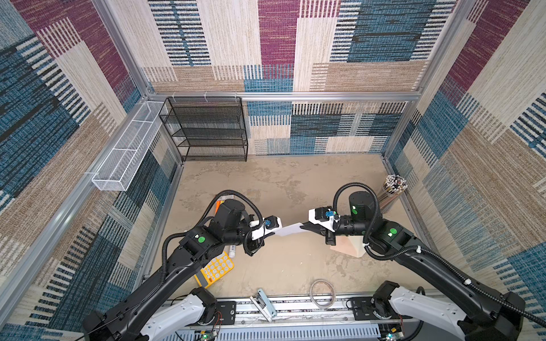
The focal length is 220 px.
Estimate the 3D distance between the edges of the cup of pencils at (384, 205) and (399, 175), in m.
0.145
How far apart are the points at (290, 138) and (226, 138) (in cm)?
34.8
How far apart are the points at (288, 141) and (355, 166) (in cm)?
38.6
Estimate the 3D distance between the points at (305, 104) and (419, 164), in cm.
59.3
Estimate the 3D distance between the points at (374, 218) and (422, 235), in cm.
65.4
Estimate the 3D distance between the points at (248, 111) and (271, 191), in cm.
40.5
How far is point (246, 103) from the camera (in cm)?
101.0
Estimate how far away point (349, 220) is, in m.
0.600
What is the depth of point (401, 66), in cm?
88.5
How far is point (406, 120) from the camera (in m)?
1.062
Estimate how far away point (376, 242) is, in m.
0.524
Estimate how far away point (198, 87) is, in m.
0.936
